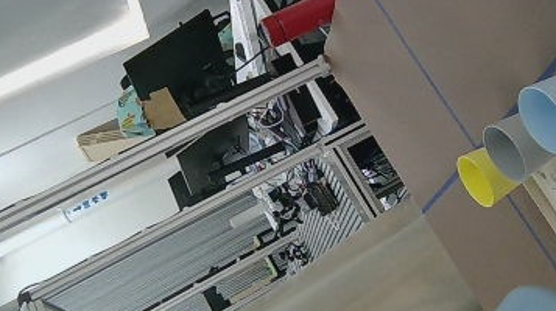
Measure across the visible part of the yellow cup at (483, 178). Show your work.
Actual span ~ 8.0 cm
Edges: (462, 156), (502, 197)
Span in the image = sqrt((502 - 462)**2 + (197 - 156)**2) = 57 px
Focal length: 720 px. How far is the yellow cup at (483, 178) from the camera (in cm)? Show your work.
Depth = focal length * actual span / span in the image = 720 * 8.0 / 57 = 101.1 cm
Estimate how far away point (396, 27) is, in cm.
116.8
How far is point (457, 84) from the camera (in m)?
1.07
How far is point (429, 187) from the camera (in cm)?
138.2
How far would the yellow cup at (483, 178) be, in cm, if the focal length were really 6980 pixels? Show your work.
Depth = focal length * actual span / span in the image = 6980 * 8.0 / 57 = 979.6 cm
